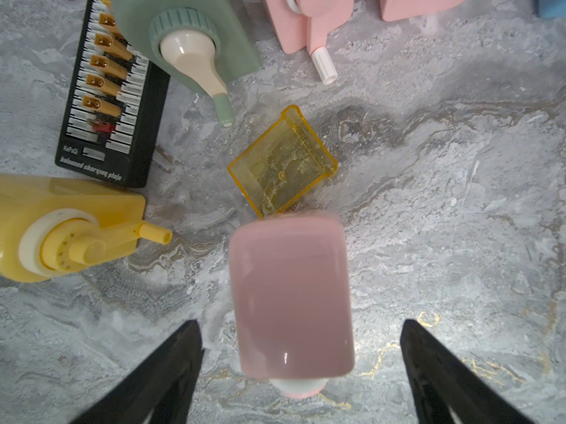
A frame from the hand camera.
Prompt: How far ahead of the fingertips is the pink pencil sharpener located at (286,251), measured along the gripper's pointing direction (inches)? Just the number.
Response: 0.7

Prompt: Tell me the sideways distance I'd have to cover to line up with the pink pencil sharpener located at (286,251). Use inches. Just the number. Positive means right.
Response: -0.3

